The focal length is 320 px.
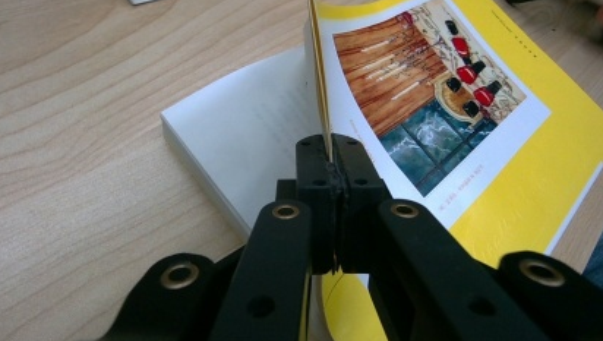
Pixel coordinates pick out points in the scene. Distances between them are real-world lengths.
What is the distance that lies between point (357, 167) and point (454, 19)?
195 millimetres

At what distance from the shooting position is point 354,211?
0.278 ft

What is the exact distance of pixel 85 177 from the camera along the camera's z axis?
124 millimetres

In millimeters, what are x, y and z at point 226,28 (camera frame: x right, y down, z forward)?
(-41, -78, 174)

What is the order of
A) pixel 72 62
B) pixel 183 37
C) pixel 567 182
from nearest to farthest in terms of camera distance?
1. pixel 72 62
2. pixel 183 37
3. pixel 567 182

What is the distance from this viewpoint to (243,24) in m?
0.179

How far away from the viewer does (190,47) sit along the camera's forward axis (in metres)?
0.163

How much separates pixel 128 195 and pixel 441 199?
0.145m

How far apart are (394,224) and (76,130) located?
0.131 m

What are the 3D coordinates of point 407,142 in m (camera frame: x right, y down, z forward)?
(0.057, -0.015, 0.171)

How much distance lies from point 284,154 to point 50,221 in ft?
0.308

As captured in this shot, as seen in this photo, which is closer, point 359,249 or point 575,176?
point 359,249

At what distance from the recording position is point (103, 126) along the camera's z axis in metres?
0.134

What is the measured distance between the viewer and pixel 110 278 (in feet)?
0.367

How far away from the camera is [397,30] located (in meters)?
0.206

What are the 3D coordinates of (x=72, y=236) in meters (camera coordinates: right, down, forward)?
(-0.082, 0.024, 0.114)

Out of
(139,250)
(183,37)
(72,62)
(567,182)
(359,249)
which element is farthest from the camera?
(567,182)

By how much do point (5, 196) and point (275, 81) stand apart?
121mm

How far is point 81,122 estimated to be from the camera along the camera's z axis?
0.132 m

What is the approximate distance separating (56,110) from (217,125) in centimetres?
6.5

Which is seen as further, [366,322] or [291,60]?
[291,60]

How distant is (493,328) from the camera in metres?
0.045
